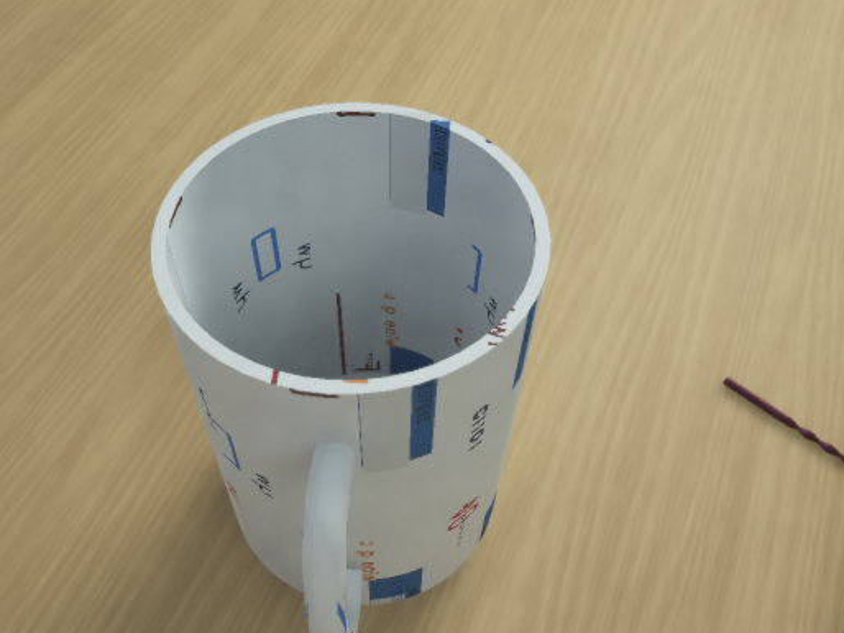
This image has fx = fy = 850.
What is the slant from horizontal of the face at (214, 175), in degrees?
~90 degrees
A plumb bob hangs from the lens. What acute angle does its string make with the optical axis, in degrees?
~39 degrees
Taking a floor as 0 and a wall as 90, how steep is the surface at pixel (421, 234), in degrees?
~90 degrees
